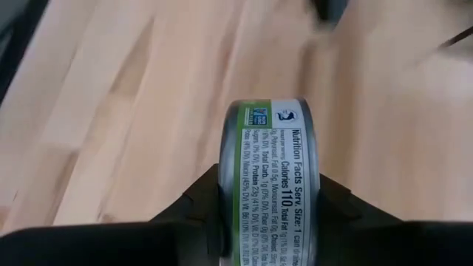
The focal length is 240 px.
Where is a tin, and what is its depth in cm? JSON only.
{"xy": [271, 177], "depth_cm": 7.9}
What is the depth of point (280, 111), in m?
0.095
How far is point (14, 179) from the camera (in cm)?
24.3
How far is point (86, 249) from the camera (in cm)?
3.5
